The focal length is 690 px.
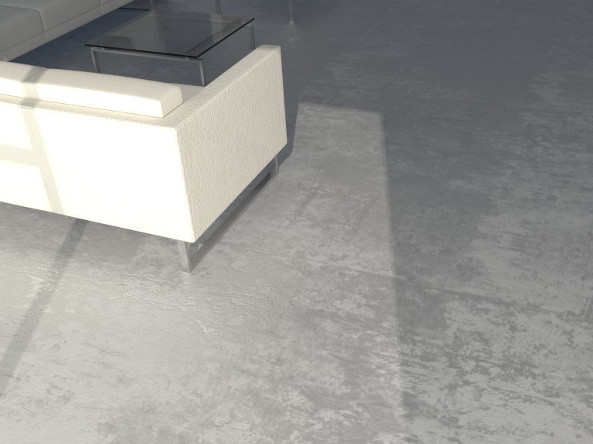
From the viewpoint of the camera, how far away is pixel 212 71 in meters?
4.19

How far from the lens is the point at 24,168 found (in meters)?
2.55

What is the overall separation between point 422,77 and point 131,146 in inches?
85.4

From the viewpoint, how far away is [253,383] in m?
2.04

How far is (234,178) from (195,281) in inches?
16.4

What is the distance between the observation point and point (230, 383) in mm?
2046

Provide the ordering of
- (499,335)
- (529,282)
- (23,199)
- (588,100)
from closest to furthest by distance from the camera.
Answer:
(499,335)
(529,282)
(23,199)
(588,100)

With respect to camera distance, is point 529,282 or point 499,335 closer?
point 499,335

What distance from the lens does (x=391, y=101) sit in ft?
12.1

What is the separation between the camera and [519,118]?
3432mm

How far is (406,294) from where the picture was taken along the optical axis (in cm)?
234

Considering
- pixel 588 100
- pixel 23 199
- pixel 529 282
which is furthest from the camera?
pixel 588 100

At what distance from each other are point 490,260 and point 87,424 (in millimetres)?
1458

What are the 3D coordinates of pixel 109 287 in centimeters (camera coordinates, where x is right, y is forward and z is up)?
(-67, 247, -23)

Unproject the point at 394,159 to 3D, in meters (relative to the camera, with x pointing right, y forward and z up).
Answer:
(0.45, 3.15, 0.29)

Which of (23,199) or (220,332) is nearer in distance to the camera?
(220,332)

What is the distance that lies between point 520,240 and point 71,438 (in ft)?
5.54

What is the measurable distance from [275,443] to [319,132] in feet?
6.19

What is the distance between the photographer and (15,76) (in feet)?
8.05

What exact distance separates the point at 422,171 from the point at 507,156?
16.3 inches

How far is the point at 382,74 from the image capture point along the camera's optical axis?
13.1ft

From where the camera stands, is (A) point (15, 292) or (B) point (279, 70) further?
(B) point (279, 70)

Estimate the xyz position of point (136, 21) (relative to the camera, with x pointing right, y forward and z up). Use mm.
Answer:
(-1028, 4478, 1293)
